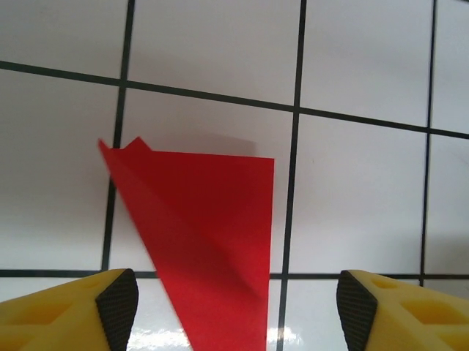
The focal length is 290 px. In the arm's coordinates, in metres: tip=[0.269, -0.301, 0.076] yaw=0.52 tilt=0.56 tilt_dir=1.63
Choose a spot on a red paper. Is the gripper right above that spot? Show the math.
Red paper: pixel (199, 208)
Going straight down, the gripper lands at: (203, 244)
Offset right in the picture: about -0.002 m
Offset up in the picture: about 0.020 m
Picture right, in the arm's axes = (cos(yaw), sin(yaw)) = (cos(0.52), sin(0.52)) = (0.868, 0.497)
Picture up, in the arm's axes = (-sin(yaw), cos(yaw)) = (-0.497, 0.868)
Move = offset right * picture right + offset up * picture up = -0.002 * (0.868, 0.497) + 0.020 * (-0.497, 0.868) = (-0.012, 0.016) m
Goal = tip + move = (0.269, -0.301) + (-0.012, 0.016) = (0.257, -0.285) m
Distance to move = sqrt((-0.012)^2 + 0.016^2) = 0.02000 m
Lined up (within 0.02 m)? 0.02000 >= 0.02, so no
